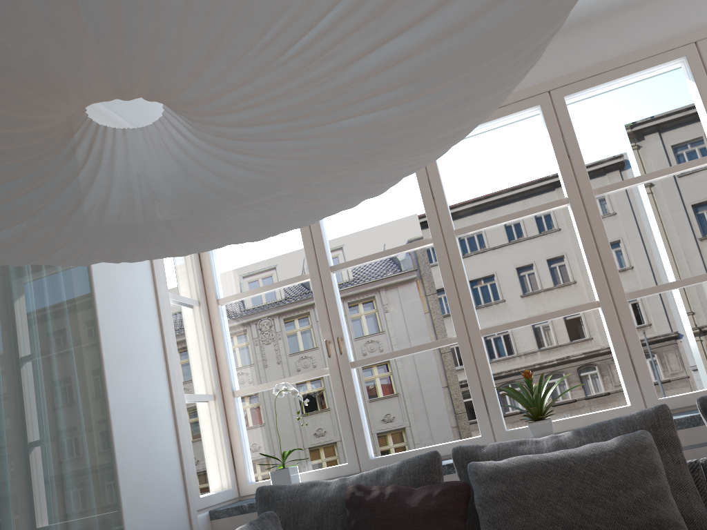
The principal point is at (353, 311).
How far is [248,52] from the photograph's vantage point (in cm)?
70

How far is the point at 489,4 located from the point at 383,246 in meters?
61.1

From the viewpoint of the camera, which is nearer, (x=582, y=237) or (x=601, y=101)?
(x=582, y=237)

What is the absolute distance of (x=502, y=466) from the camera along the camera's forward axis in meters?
2.20

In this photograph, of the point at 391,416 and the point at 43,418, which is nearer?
the point at 43,418

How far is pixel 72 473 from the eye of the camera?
218 centimetres

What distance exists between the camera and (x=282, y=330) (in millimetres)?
64409

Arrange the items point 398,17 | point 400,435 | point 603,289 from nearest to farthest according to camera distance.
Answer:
point 398,17
point 603,289
point 400,435

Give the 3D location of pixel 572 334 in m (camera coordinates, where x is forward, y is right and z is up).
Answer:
(54.38, 19.52, -2.09)

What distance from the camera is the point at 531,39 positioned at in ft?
3.00

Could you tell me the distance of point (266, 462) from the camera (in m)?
62.9

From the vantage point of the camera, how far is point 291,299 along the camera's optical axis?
64.3 m

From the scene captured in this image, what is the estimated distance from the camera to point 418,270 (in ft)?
197

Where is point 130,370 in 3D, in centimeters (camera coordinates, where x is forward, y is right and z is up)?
(266, -97, -26)

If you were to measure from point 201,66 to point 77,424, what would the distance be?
191 centimetres

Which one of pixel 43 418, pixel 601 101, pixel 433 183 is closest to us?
pixel 43 418

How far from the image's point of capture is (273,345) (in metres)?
64.5

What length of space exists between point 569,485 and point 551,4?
1640 mm

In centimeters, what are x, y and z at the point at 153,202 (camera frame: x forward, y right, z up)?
(105, -34, 19)

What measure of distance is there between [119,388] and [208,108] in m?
2.00

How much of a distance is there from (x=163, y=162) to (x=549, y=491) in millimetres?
1688

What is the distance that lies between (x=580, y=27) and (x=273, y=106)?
112 inches

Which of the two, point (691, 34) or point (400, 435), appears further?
point (400, 435)
